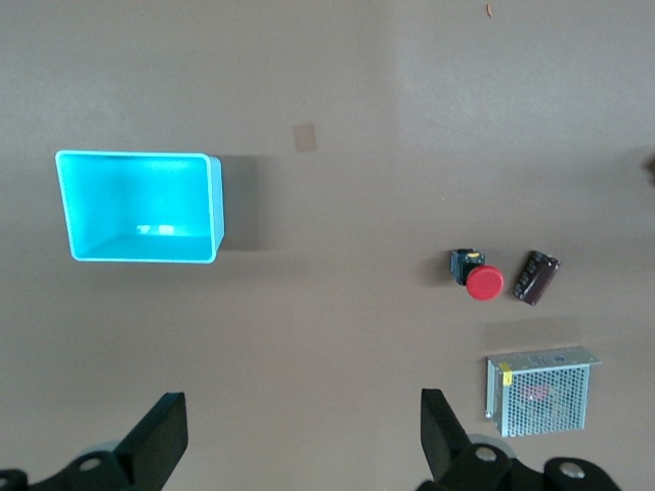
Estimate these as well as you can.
1. What's the spacing between the jaw tips and the red button near [485, 280]?
about 29.9 centimeters
